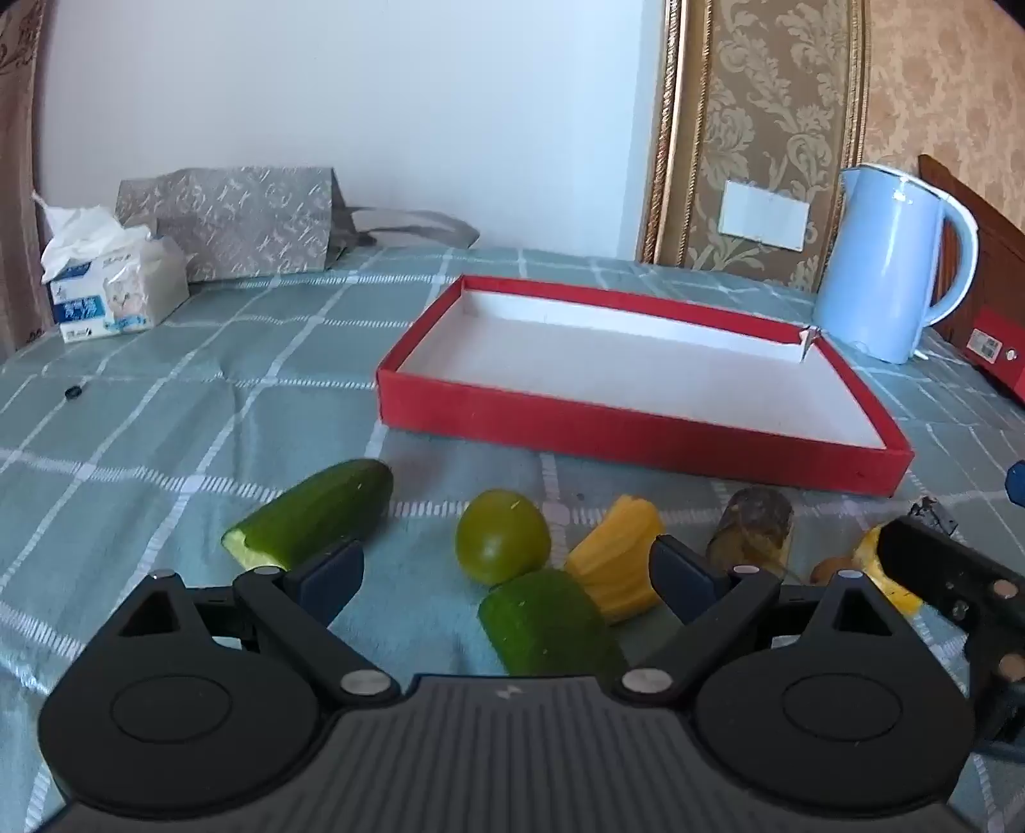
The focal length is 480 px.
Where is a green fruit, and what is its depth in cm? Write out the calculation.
Position in the image: (503, 539)
Endpoints: (456, 551), (543, 518)
Apparent size = √((543 - 456)² + (551 - 518)²) = 93 px
True size ≈ 3.3 cm
Depth = focal length · true size / apparent size = 480 · 3.3 / 93 = 17.0 cm
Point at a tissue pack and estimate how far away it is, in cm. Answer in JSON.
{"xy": [126, 290], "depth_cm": 32.2}
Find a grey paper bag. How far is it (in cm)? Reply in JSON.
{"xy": [236, 221], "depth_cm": 42.6}
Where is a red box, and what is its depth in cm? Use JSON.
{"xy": [621, 377], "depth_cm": 31.7}
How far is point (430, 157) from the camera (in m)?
0.68
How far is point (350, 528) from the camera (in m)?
0.17
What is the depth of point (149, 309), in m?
0.34
